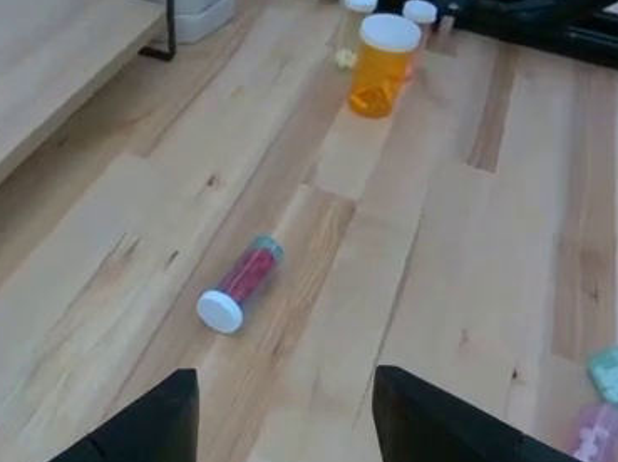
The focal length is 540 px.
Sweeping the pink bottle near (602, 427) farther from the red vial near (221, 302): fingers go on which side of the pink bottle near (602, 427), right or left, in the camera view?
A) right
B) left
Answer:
B
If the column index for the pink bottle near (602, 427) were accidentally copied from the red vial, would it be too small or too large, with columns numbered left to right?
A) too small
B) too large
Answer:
A
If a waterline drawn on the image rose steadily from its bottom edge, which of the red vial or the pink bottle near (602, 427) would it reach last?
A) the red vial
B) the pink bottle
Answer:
A
